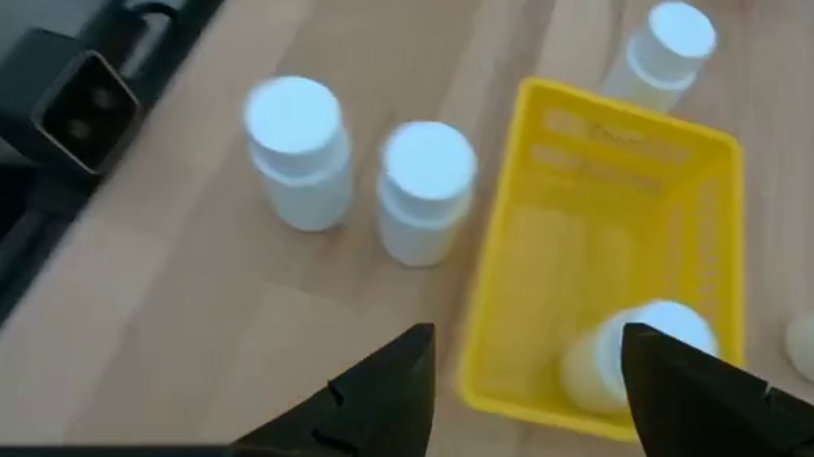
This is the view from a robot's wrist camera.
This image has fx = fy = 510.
When the bottle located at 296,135 is moved to the yellow basket located at 617,232, does it go right or left in the photo?
Answer: Right.
To be placed on the bottle, does the yellow basket located at 617,232 have to go down or up in the frame?
Answer: Up.
Judging by depth from the camera, is the yellow basket located at 617,232 farther or closer than the bottle?
Answer: Farther.
